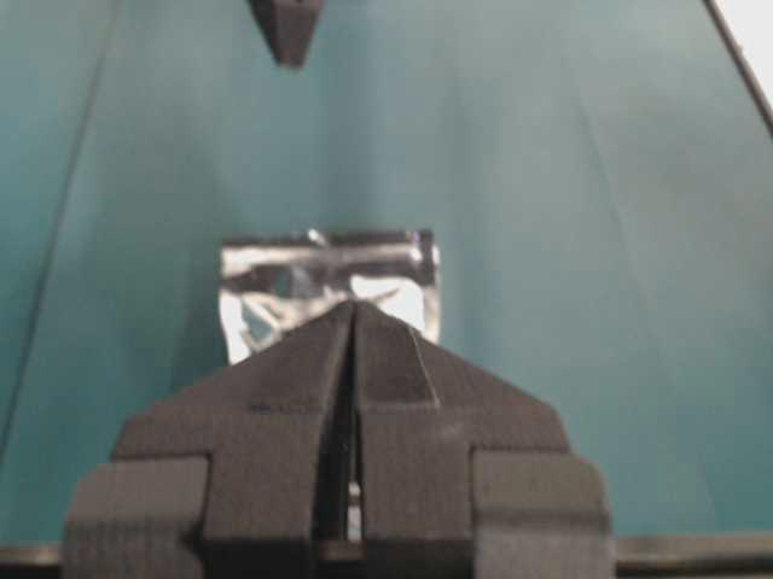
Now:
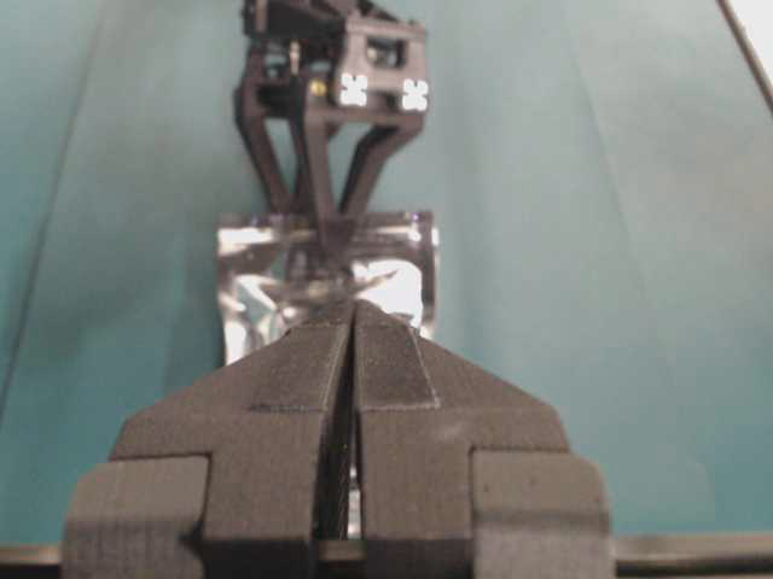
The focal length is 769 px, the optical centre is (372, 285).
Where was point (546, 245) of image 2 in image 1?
[545, 263]
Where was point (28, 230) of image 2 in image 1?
[35, 249]
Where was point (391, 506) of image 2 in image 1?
moved
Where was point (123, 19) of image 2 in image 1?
[131, 44]
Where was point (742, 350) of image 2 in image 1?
[740, 366]
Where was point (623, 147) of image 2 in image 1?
[622, 166]
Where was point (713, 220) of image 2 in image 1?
[711, 237]
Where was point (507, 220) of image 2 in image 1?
[506, 238]
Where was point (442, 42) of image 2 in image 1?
[443, 64]
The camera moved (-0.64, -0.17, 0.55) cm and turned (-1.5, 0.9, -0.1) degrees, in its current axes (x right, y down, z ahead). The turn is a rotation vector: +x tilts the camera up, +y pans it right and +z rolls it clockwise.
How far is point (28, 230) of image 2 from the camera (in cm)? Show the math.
Same point in image 1: (35, 249)
Lens distortion: small
Without the rotation = (35, 249) rotated by (1.5, -0.9, 0.1) degrees = (20, 228)
Shift in x = 20 - 28 = -8 px, too small to triangulate
Depth ≈ 41.6 cm
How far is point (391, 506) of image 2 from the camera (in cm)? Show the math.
Same point in image 1: it moved, so can't triangulate
Depth ≈ 7.8 cm
